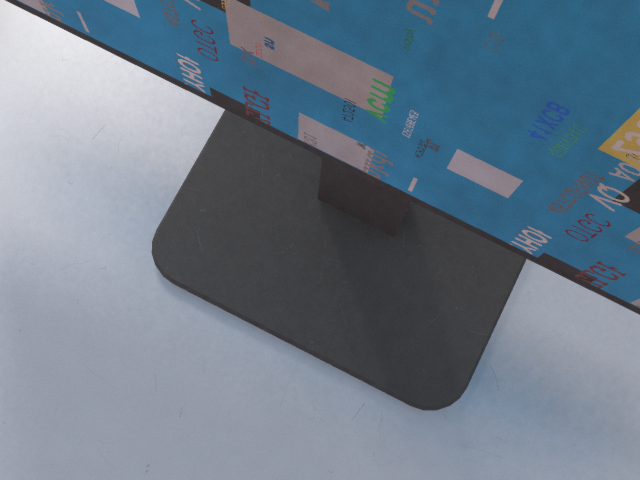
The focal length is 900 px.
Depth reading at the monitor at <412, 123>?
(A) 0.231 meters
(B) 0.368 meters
B
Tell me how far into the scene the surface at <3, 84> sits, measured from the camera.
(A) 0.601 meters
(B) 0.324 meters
A
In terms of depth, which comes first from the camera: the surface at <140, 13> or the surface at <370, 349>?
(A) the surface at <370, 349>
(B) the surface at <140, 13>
B
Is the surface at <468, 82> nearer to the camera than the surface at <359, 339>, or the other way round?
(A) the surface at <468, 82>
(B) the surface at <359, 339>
A
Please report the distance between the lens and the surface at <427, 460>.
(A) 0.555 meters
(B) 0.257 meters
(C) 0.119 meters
A
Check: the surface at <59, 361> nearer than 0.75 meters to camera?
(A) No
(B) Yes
B
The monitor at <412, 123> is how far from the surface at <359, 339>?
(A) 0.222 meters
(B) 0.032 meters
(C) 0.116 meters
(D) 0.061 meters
A
